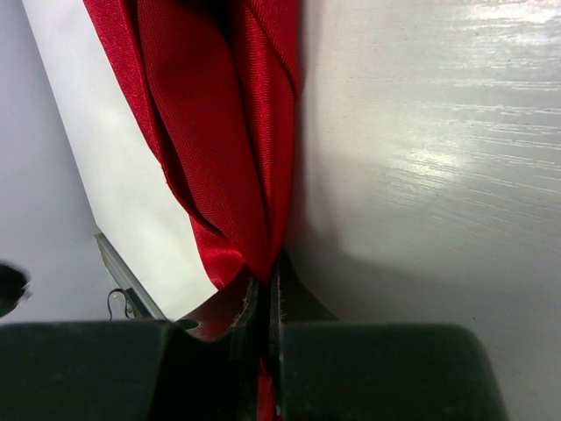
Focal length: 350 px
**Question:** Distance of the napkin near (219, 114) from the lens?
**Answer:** 10.8 cm

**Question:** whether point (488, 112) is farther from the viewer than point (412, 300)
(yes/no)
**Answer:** no

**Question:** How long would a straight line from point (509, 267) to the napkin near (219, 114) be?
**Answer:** 8.9 cm

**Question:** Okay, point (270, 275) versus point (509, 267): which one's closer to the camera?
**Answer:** point (509, 267)

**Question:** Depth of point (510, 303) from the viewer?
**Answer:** 8.0 cm

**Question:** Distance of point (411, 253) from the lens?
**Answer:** 9.8 cm

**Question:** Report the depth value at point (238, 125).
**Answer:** 11.2 cm

